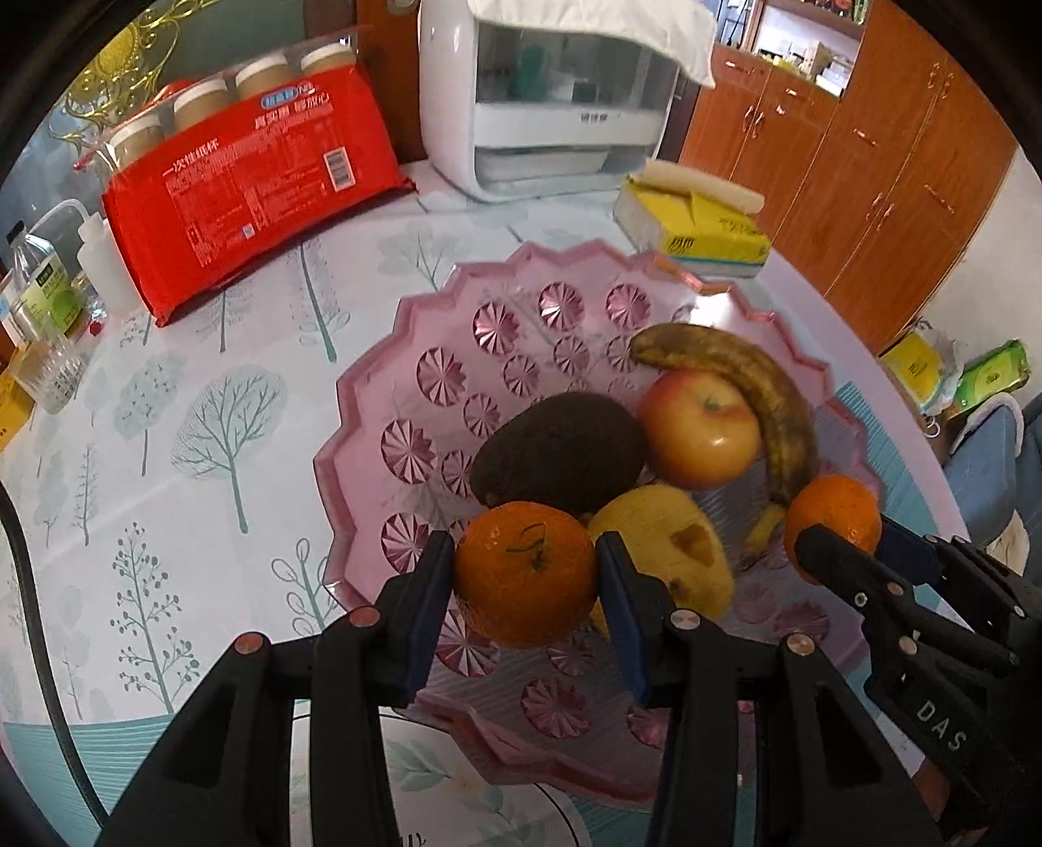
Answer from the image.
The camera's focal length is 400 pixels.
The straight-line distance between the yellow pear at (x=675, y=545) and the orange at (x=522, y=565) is 7.0 cm.
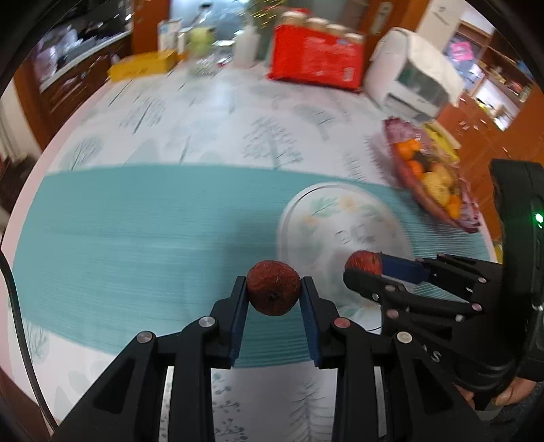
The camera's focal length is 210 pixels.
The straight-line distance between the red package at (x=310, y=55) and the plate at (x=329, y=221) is 43.3 cm.
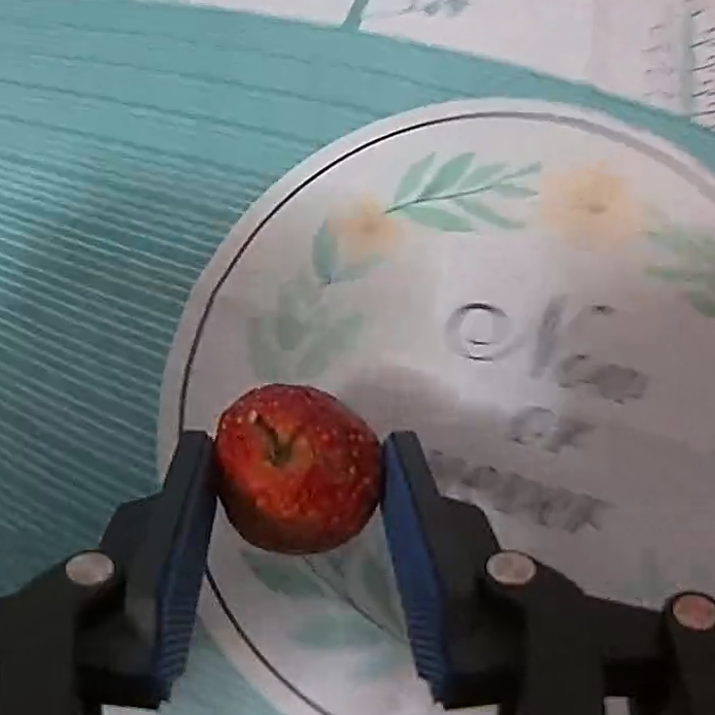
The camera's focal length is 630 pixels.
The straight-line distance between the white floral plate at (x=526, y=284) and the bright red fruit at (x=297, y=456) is 9.7 cm.
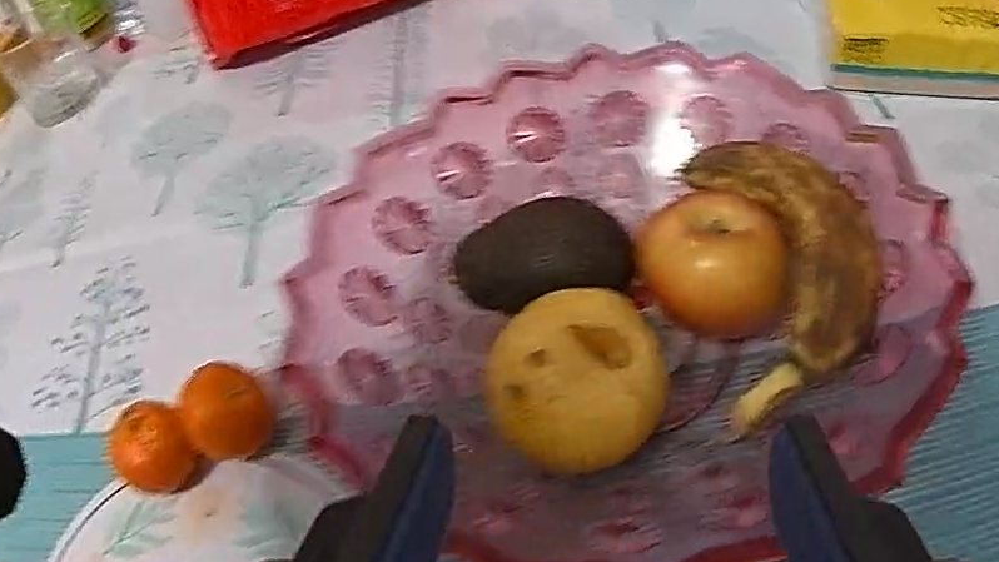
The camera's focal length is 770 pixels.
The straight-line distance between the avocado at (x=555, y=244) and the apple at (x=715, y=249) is 6.8 cm.
